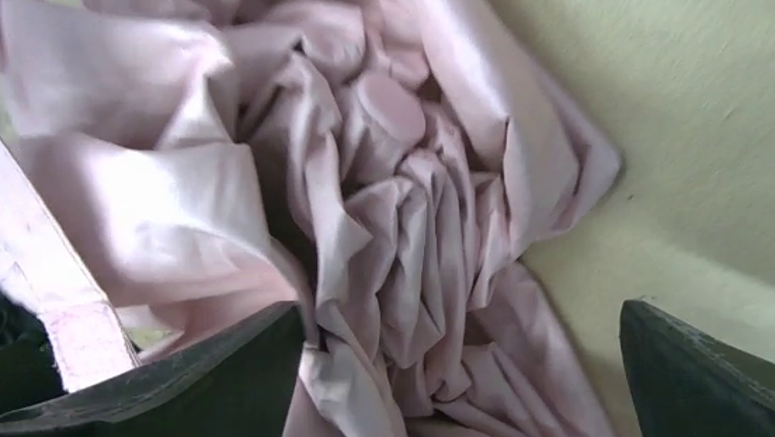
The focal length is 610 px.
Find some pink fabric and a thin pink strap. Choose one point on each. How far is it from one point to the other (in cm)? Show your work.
Pink fabric: at (302, 135), depth ≈ 16.2 cm
Thin pink strap: at (21, 243), depth ≈ 14.8 cm
Difference in the image plane ≈ 7.1 cm
Depth difference = 16.2 - 14.8 = 1.4 cm
Straight-line distance = √(difference in the image plane² + depth difference²) = √(7.1² + 1.4²) = 7.2 cm
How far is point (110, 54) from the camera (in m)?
0.17
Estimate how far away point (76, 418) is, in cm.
7.0
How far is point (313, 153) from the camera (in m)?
0.16
